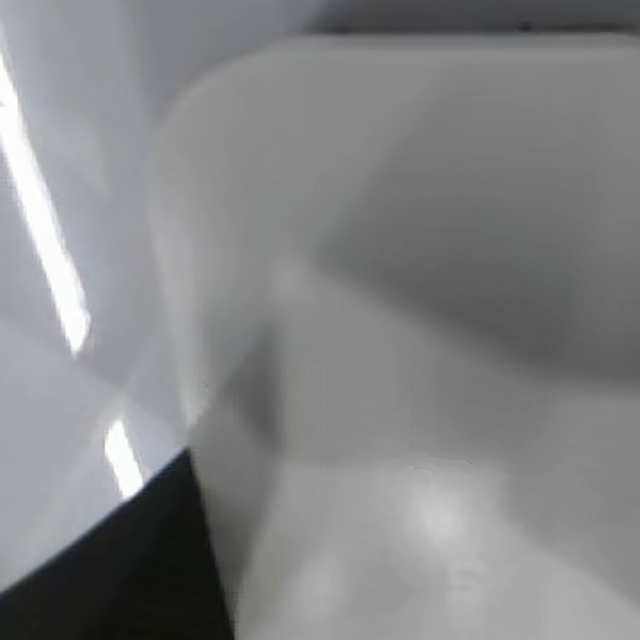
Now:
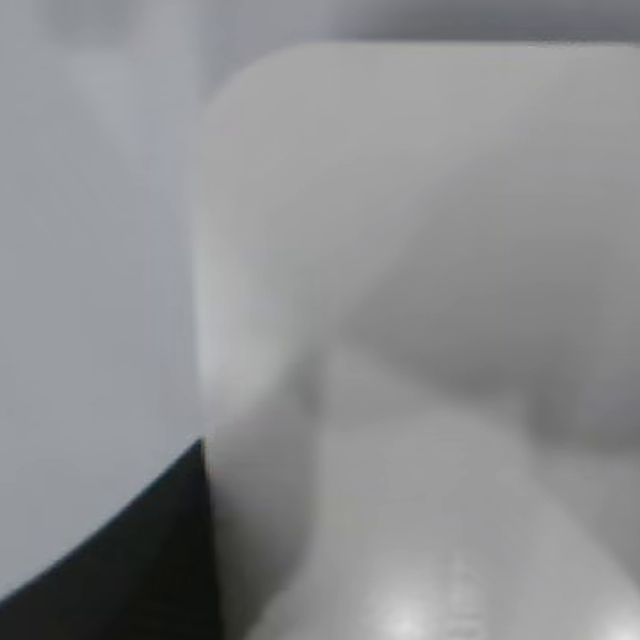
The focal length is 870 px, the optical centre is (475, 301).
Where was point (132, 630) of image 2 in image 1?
on the gripper
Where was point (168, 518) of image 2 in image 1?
on the gripper
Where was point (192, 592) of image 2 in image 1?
on the gripper
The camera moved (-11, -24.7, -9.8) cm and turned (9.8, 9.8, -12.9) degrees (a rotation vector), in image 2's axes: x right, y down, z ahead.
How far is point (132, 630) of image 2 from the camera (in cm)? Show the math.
Same point in image 1: it moves with the camera, so can't triangulate
Depth ≈ 8.0 cm
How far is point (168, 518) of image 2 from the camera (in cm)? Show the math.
Same point in image 1: it moves with the camera, so can't triangulate
Depth ≈ 9.3 cm
